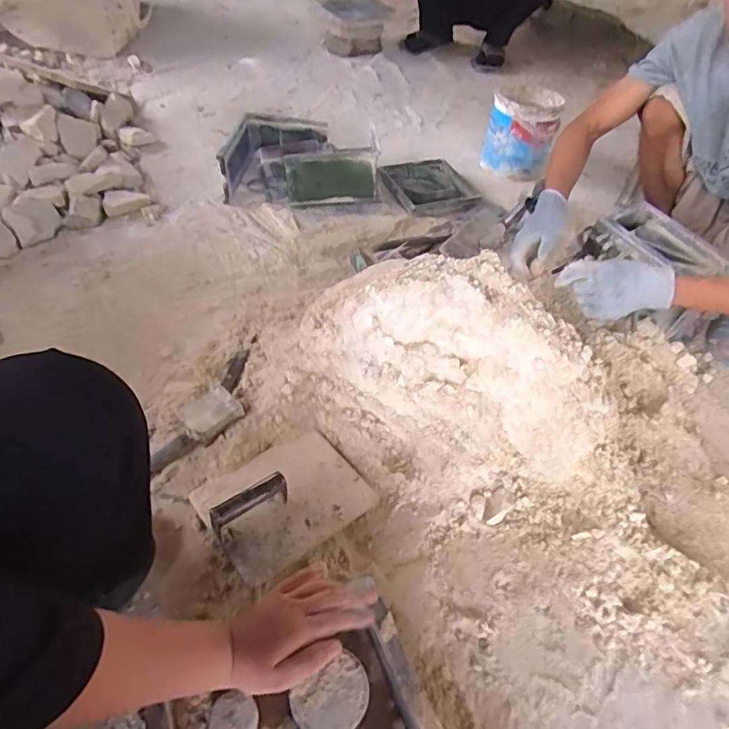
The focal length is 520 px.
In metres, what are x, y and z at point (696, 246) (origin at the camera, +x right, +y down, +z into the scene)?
(0.599, -0.213, 0.943)

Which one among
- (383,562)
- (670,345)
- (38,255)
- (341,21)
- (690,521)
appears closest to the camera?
(383,562)

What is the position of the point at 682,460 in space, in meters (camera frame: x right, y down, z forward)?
(0.513, 0.155, 0.846)

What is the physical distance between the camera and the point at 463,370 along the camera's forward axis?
0.79 metres

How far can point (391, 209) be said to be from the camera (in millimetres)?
1214

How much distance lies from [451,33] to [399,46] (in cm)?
25.1

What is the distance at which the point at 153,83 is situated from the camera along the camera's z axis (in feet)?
5.31

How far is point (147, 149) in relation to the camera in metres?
1.32

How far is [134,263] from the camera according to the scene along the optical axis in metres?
1.05

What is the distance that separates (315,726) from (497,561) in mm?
337

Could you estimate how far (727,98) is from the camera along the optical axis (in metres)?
0.83

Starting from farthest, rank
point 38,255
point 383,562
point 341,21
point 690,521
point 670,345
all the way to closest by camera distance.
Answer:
1. point 341,21
2. point 38,255
3. point 670,345
4. point 690,521
5. point 383,562

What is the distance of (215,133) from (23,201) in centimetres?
55.6

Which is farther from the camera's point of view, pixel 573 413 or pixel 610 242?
pixel 610 242

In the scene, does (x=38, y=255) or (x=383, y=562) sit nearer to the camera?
(x=383, y=562)

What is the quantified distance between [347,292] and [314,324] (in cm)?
7.3

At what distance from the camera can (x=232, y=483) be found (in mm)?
729

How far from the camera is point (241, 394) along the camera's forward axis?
2.676ft

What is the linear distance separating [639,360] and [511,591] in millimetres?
470

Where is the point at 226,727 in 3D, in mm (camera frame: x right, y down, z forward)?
(-125, 327, 471)

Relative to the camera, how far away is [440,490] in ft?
2.46

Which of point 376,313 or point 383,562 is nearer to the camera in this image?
point 383,562

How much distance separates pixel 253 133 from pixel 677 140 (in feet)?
2.96
